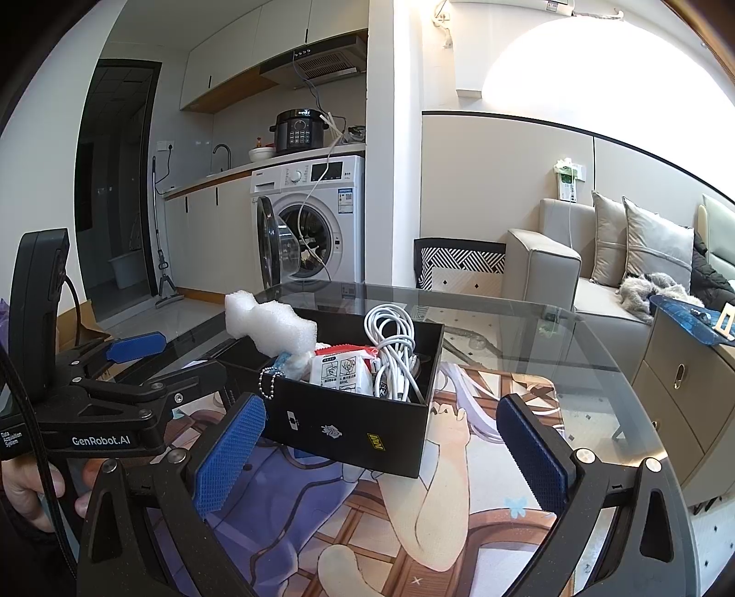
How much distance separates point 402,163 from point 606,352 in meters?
1.115

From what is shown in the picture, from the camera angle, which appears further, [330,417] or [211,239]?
[211,239]

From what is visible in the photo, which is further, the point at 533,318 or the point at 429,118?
the point at 429,118

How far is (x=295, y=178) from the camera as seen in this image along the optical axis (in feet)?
3.711

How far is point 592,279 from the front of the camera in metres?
1.101

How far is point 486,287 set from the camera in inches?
63.00

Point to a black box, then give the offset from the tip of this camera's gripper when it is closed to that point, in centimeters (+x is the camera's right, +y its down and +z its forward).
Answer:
[354,427], offset (-1.9, 3.6, 4.8)

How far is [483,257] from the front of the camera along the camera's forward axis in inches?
60.46

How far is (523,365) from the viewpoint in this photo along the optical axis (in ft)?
1.184

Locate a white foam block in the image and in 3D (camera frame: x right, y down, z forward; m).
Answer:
(269,326), at (-0.085, 0.006, 0.202)

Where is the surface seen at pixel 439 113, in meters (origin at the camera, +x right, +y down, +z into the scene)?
(0.337, -1.195, 1.299)

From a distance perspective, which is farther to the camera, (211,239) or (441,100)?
(211,239)

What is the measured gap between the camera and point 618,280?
0.996 metres

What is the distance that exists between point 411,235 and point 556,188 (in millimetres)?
897

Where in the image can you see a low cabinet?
(680, 391)

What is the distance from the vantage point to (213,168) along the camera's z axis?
193.7 cm

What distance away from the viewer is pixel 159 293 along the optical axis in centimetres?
178.2

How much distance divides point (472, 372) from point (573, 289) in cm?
69.2

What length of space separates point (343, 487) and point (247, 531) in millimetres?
79

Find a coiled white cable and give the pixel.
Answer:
(393,349)

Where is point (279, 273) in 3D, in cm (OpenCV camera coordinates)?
(-38.2, -16.5, 99.6)
